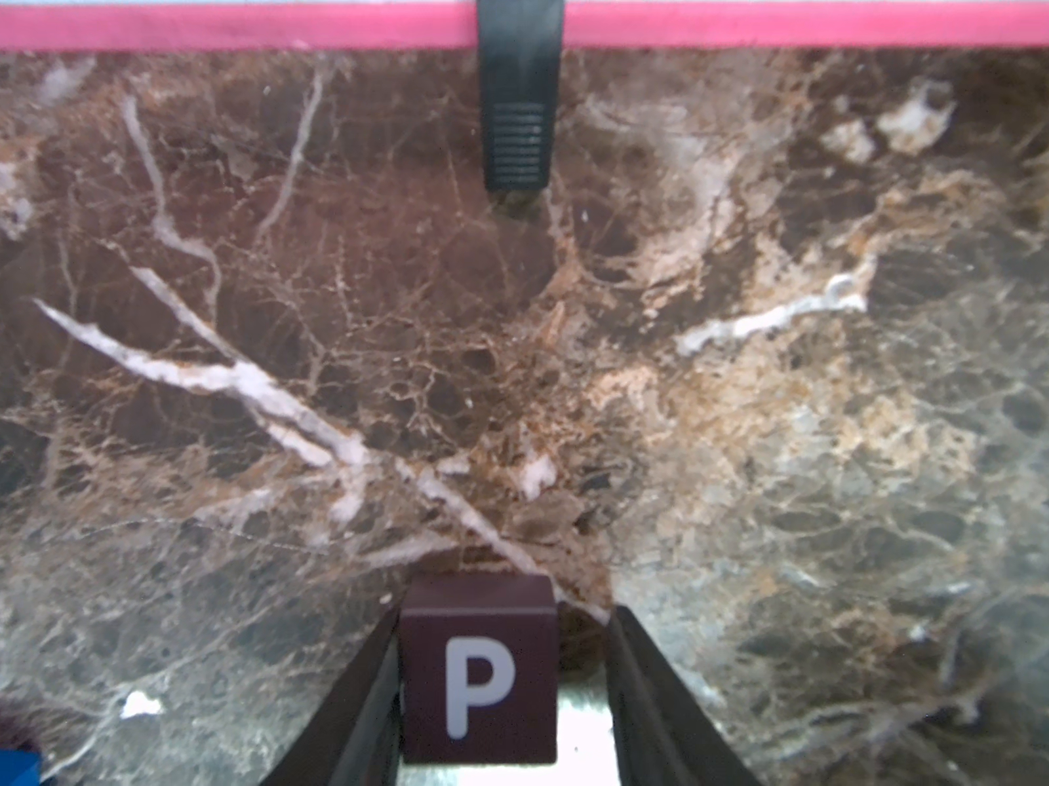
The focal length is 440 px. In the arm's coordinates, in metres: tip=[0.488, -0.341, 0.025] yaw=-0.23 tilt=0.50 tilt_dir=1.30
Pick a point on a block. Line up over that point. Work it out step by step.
Block: pixel (479, 645)
Spot straight below the gripper: (506, 630)
Offset right in the image ≈ -0.006 m
Offset up in the image ≈ 0.003 m
Image right, in the arm's axes = (cos(yaw), sin(yaw)) = (cos(-0.23), sin(-0.23)) = (0.974, -0.228)
Image up, in the arm's axes = (-sin(yaw), cos(yaw)) = (0.228, 0.974)
Move = offset right * image right + offset up * image up = -0.006 * (0.974, -0.228) + 0.003 * (0.228, 0.974) = (-0.005, 0.004) m
New position = tip + move = (0.488, -0.341) + (-0.005, 0.004) = (0.483, -0.337) m
Length of the move = sqrt((-0.005)^2 + 0.004^2) = 0.006 m
Lined up already (within 0.02 m)? 0.006 < 0.02, so yes
